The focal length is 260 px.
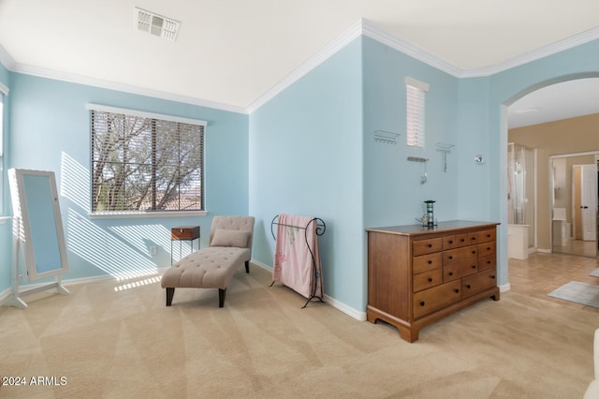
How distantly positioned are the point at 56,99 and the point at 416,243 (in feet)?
15.3

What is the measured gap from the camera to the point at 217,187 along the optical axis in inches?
181

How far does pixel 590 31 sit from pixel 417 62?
155cm

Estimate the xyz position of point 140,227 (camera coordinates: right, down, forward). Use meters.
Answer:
(-2.38, 0.41, 3.94)

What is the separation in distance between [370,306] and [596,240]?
5.88 meters

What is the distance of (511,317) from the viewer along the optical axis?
2.50 metres

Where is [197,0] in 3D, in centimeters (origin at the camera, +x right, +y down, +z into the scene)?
(-86, -168, 221)

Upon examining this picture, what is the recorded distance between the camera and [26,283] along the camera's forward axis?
326 cm

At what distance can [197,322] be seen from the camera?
2416 mm

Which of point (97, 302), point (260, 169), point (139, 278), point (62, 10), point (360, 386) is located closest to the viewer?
point (360, 386)

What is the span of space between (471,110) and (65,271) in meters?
5.44

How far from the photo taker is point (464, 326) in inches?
92.4

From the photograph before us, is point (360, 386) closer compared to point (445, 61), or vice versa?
point (360, 386)

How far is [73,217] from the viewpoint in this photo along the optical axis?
11.5 feet

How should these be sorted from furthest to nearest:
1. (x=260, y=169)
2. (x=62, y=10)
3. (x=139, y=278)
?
(x=260, y=169), (x=139, y=278), (x=62, y=10)

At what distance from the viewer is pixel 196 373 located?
1.72 metres

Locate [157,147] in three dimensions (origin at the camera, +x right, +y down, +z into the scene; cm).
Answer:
(-220, -81, 407)

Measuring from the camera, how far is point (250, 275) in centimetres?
388

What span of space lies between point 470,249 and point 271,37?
2.98m

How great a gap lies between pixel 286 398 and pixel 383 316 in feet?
3.81

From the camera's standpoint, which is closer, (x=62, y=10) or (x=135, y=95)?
(x=62, y=10)

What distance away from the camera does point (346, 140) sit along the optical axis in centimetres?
268

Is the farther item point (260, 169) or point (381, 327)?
point (260, 169)
